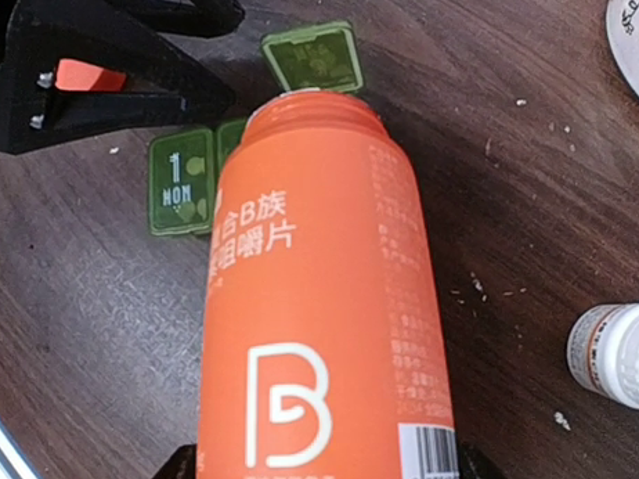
The z-distance from the camera to pixel (x=18, y=319) is 20.3cm.
Of pixel (x=555, y=114) and pixel (x=632, y=26), the one sitting further away is pixel (x=555, y=114).
In camera coordinates, pixel (x=381, y=295) has a depth of 8.3cm.
Pixel (x=93, y=226) lies at roughly 20.1cm from the camera.
Pixel (x=126, y=422) appears at a camera distance of 18.3cm.
The camera's distance to pixel (x=379, y=334) comes out to 7.9cm.
Taking depth into account, pixel (x=381, y=295) and pixel (x=93, y=226) are 16.6cm apart.
